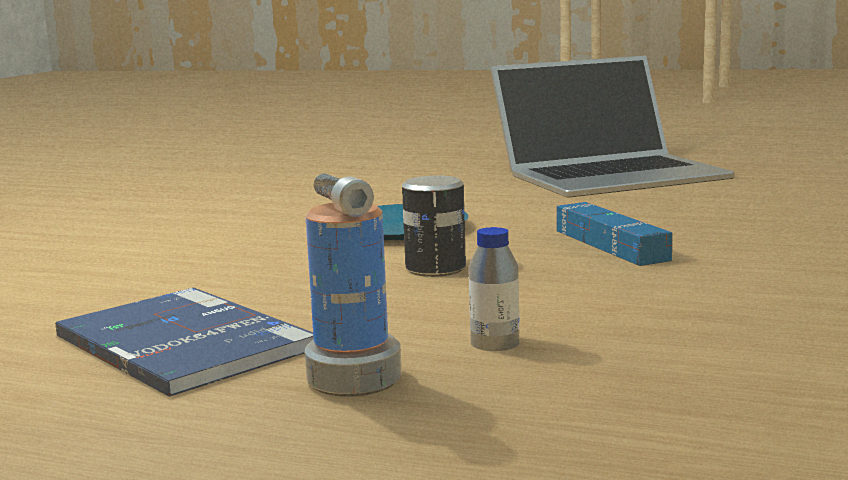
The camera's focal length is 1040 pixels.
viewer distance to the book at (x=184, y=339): 3.3 feet
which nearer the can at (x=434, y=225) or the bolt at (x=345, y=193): the bolt
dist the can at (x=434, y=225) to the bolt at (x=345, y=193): 1.2 feet
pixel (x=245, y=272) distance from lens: 4.2 feet
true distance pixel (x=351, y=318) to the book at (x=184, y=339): 0.7 feet
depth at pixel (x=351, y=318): 2.9 feet
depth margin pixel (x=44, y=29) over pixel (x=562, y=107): 8.8 feet
